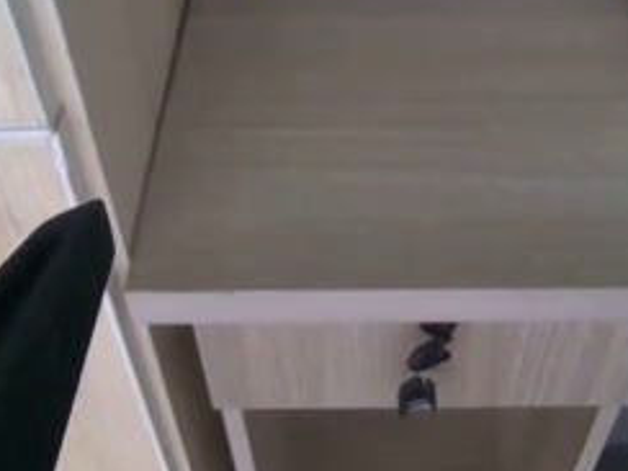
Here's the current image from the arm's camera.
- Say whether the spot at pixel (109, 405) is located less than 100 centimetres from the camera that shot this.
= Yes.
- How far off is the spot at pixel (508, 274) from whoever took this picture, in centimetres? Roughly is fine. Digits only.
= 47
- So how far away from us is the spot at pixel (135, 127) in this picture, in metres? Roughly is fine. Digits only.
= 0.50
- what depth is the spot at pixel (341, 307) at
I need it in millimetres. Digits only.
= 471
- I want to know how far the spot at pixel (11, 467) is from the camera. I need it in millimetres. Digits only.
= 95
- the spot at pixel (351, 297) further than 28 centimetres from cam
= Yes.
